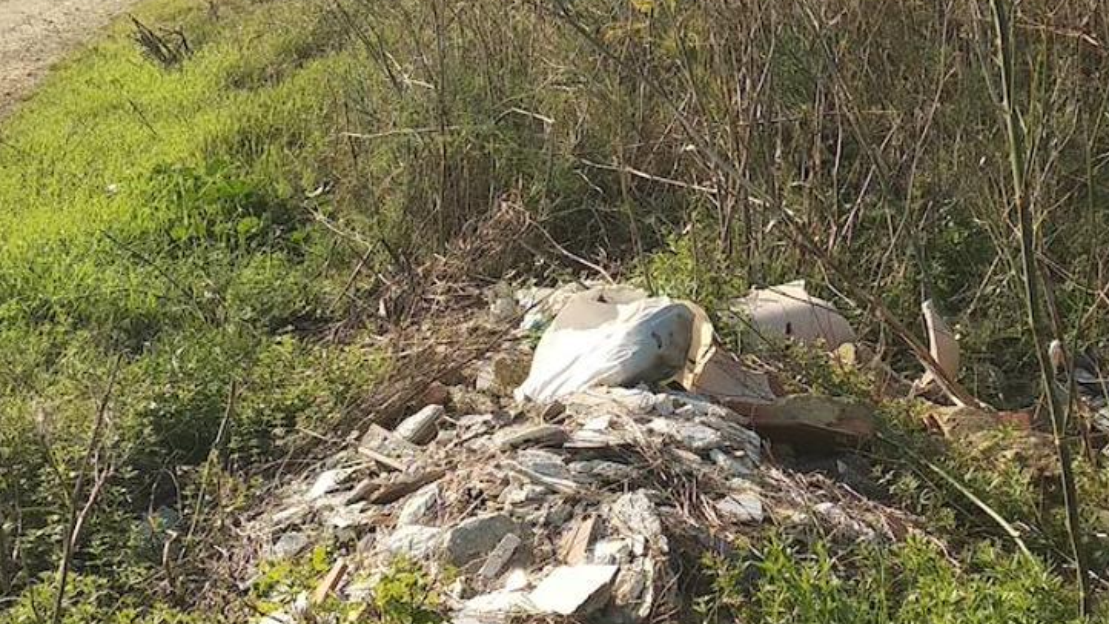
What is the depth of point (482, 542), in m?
3.152
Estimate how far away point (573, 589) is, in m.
2.892
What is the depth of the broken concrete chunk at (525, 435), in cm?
356.1
